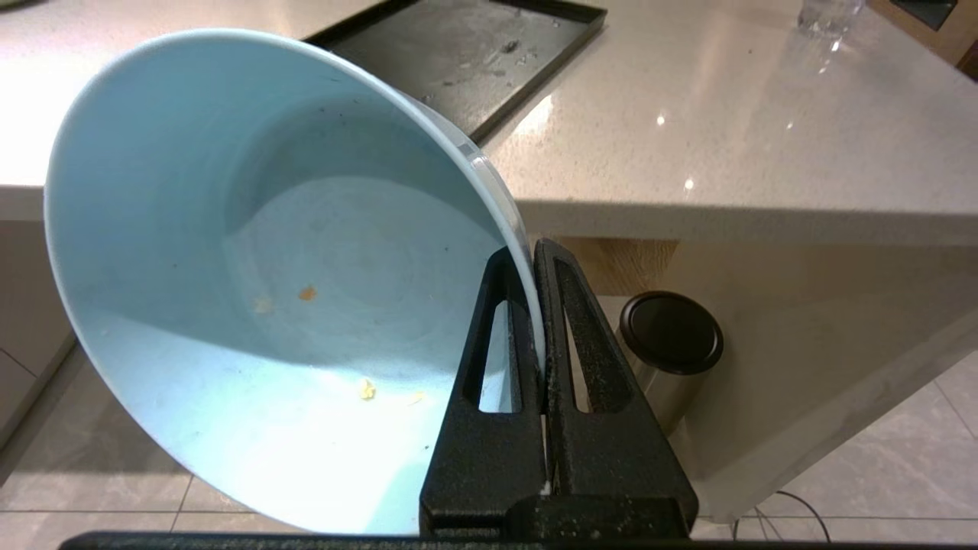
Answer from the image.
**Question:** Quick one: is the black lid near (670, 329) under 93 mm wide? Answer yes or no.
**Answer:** no

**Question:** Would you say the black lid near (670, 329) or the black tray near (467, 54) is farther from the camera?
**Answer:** black lid

